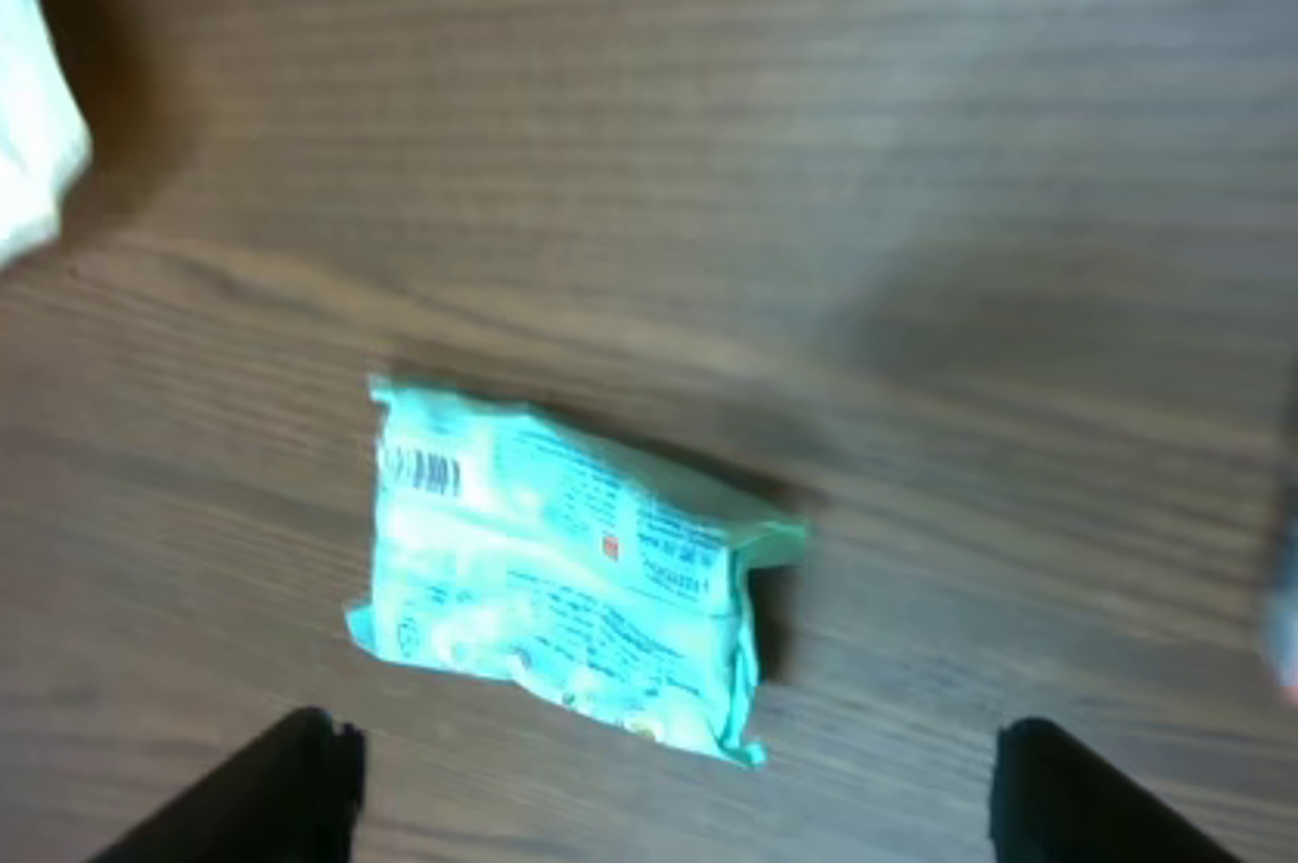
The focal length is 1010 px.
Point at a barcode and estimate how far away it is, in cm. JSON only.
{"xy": [426, 473], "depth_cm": 26.2}
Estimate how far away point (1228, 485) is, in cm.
22.2
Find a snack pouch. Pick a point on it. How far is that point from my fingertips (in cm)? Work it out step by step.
Where the fingertips would meet: pixel (694, 766), depth ≈ 9.5 cm
Snack pouch: pixel (569, 551), depth ≈ 25.0 cm
Forward = object depth - fingertip depth = 25.0 - 9.5 = 15.5 cm
Right of the fingertips ≈ -3.1 cm
Down from the fingertips ≈ 0.3 cm
Total distance = √(forward² + right² + down²) = √(15.5² + (-3.1)² + 0.3²) = 15.8 cm
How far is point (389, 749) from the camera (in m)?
0.316
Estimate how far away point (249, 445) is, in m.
0.305
